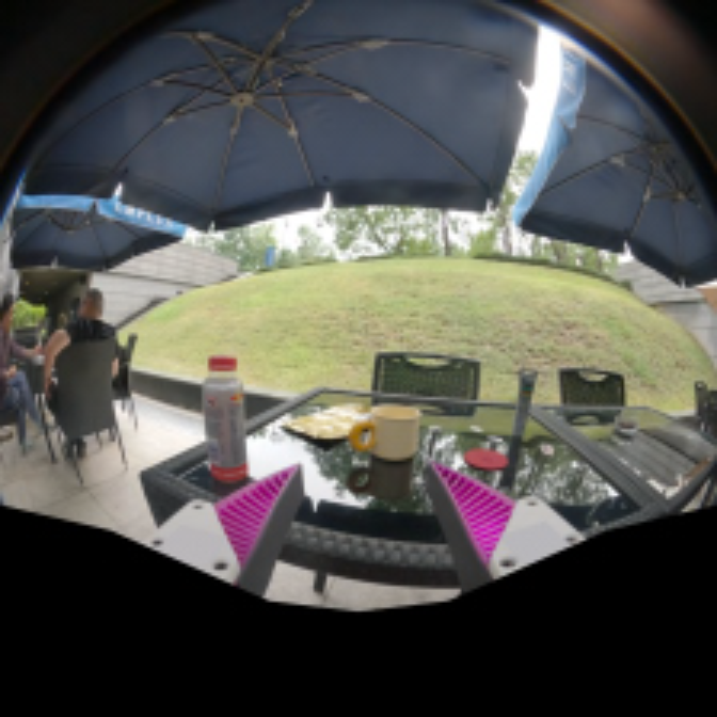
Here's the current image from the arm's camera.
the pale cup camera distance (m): 0.45
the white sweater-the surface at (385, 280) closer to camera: Can't see any white sweater.
